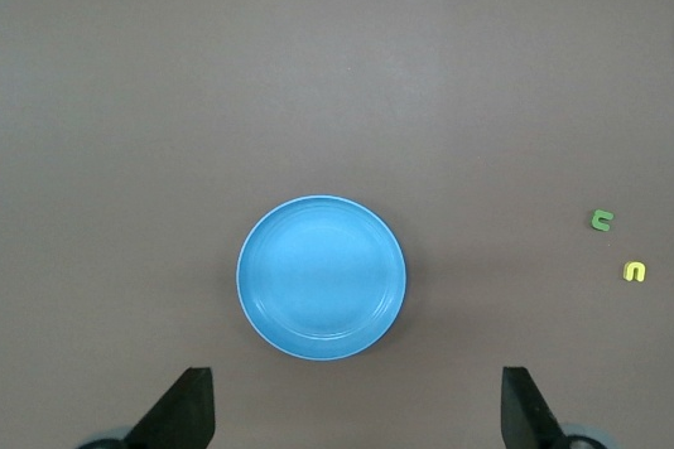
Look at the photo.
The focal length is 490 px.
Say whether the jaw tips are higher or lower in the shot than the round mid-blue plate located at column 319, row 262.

lower

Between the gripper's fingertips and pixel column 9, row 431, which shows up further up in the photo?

the gripper's fingertips

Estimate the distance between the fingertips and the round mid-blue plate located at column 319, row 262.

17.0 inches

